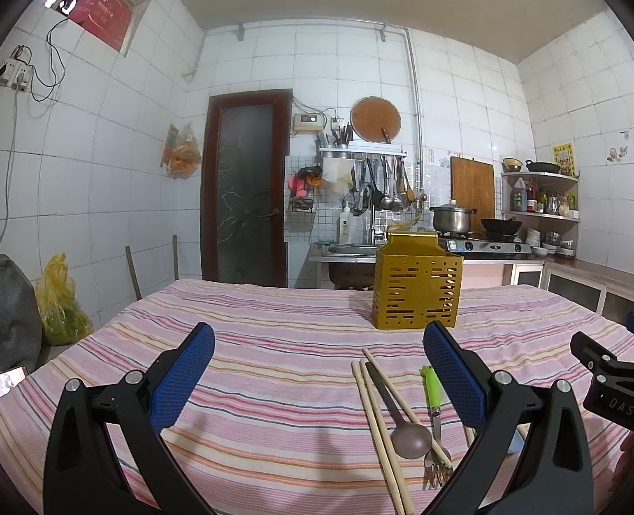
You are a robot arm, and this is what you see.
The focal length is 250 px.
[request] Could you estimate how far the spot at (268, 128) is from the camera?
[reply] Approx. 164.2 centimetres
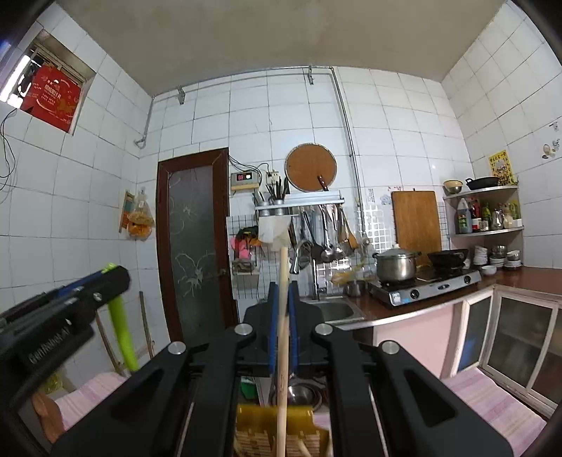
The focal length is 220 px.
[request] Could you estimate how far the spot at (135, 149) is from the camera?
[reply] Approx. 155.5 centimetres
